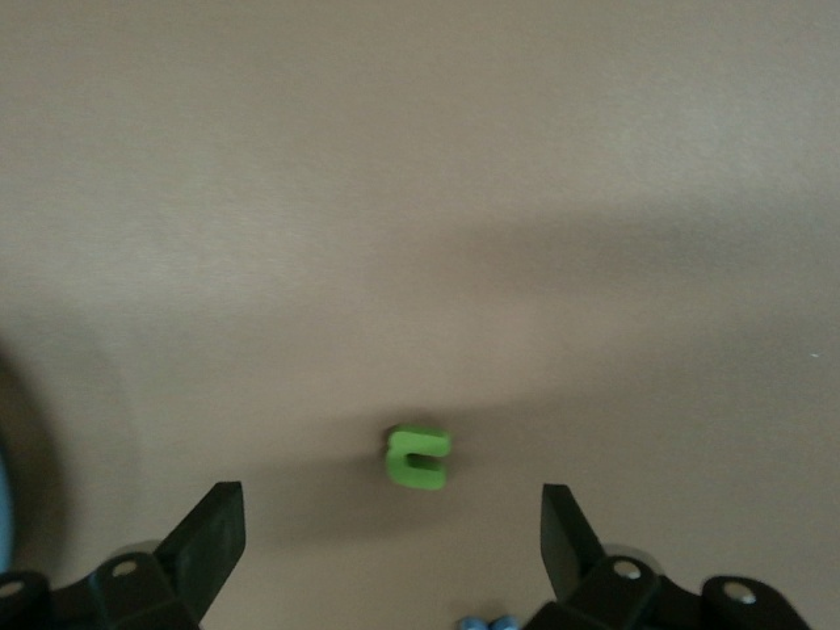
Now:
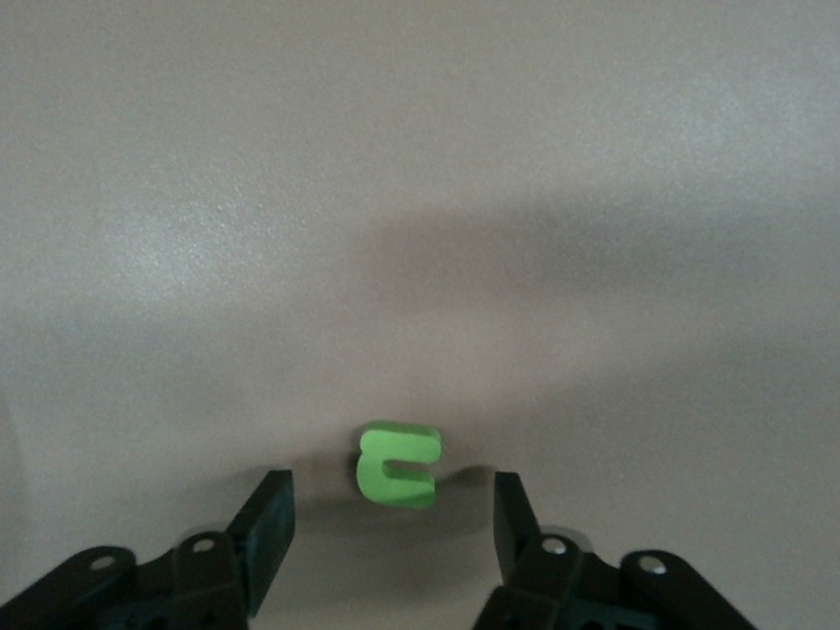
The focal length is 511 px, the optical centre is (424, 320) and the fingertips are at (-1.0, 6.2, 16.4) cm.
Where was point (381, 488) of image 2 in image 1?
[404, 473]
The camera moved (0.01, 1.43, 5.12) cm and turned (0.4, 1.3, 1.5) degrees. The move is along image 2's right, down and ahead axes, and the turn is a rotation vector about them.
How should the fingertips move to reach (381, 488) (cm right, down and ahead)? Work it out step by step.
Same point in image 1: (404, 473)
Lens distortion: small, but the parallax is too slight for a reliable depth
Estimated depth: about 15.4 cm
Right of the camera = (x - centre x) * depth / focal length = (381 - 424) * 15.4 / 511 = -1.3 cm
Down from the camera = (y - centre y) * depth / focal length = (488 - 320) * 15.4 / 511 = 5.1 cm
Offset = (right, down, depth) - fingertips = (-1.3, 5.1, 15.4) - (-1.0, 6.2, 16.4) = (-0.3, -1.1, -1.0) cm
Between the fingers? maybe
